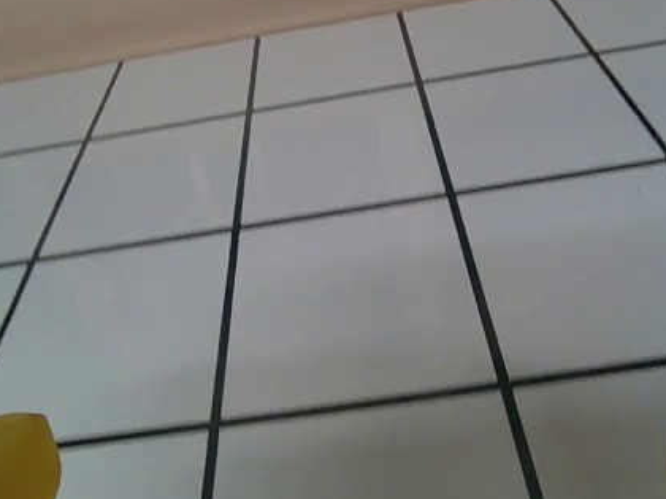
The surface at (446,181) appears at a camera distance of 0.29 meters.
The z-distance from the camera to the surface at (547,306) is 0.23 meters.
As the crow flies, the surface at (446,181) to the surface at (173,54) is 0.24 meters.
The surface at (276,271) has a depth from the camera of 0.27 meters.
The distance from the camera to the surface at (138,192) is 0.33 meters.
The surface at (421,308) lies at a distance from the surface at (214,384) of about 0.08 meters.
